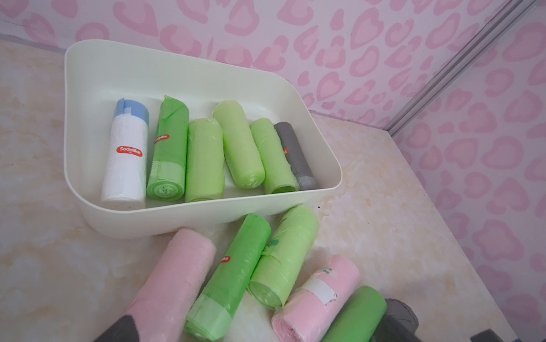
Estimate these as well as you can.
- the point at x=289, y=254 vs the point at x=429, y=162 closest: point at x=289, y=254
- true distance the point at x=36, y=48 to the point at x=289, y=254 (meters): 0.475
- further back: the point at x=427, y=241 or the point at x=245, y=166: point at x=427, y=241
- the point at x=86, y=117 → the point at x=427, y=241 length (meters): 0.657
